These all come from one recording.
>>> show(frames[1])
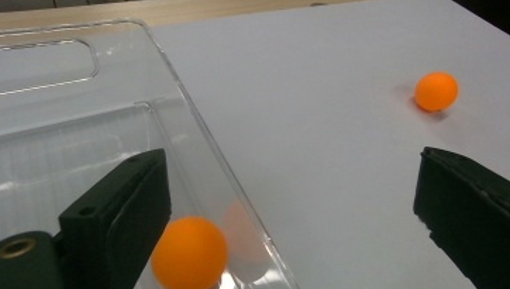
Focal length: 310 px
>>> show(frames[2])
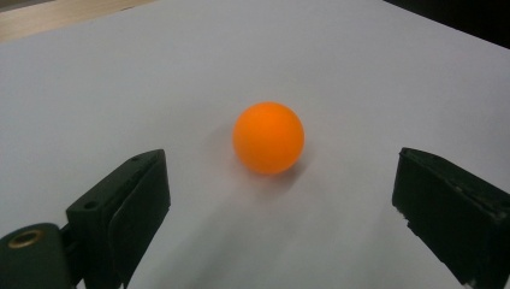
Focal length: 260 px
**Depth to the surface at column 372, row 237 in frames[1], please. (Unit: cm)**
21.8 cm

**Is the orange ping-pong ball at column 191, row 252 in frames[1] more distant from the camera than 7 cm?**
yep

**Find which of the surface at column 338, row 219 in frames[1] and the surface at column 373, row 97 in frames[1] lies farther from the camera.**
the surface at column 373, row 97 in frames[1]

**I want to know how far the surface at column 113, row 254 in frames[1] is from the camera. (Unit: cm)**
6.5 cm

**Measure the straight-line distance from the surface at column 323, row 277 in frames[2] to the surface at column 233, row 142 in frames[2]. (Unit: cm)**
8.1 cm

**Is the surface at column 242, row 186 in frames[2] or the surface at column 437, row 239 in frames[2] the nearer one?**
the surface at column 437, row 239 in frames[2]

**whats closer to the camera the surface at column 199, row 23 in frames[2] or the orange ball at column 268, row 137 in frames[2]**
the orange ball at column 268, row 137 in frames[2]

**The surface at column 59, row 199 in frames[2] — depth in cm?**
13.5 cm

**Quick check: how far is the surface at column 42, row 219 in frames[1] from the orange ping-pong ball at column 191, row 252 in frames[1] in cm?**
10.9 cm

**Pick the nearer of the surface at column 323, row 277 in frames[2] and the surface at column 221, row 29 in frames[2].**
the surface at column 323, row 277 in frames[2]

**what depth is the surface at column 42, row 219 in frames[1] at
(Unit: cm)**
19.5 cm

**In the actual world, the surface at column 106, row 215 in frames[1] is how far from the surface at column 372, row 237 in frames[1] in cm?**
20.1 cm

